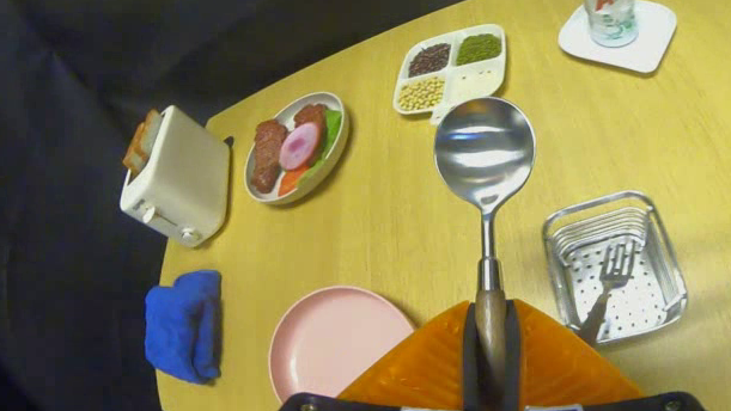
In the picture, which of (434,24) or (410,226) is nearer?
(410,226)

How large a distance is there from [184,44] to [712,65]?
936 mm

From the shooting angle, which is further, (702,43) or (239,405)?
(239,405)

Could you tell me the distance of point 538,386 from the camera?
8.5 centimetres

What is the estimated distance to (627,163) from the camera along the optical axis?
293 mm

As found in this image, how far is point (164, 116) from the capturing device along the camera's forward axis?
2.042 ft

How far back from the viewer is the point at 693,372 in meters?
0.187

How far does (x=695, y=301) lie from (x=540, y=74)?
339mm

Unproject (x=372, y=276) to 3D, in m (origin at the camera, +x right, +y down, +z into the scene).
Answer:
(0.004, 0.086, 0.411)

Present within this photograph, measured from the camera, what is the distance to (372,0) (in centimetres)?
61.2

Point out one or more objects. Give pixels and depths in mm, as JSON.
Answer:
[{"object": "spoon", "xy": [485, 185], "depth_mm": 142}, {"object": "coaster", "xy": [644, 47], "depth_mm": 323}, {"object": "divided tray", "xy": [452, 69], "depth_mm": 484}]

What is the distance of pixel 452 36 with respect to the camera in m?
0.530

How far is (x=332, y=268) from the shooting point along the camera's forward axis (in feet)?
1.479

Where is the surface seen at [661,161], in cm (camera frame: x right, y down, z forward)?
(25.6, -3.8, 27.1)

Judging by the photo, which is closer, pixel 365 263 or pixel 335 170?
pixel 365 263

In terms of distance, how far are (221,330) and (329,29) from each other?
61.9 cm

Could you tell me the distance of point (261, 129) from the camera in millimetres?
631

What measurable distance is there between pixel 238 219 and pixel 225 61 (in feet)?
1.379
